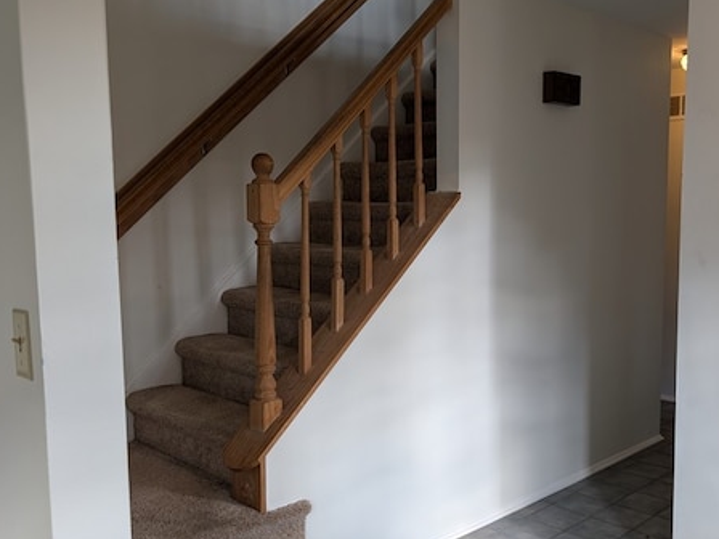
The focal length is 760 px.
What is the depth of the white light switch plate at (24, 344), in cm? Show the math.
Opposite edges: (18, 308), (24, 379)
Physical size ≈ 12.8 cm
Size in the image = sqrt((24 - 18)^2 + (379 - 308)^2) = 71 px
Distance from the camera = focal length * physical size / size in the image = 760 * 12.8 / 71 = 137.0 cm
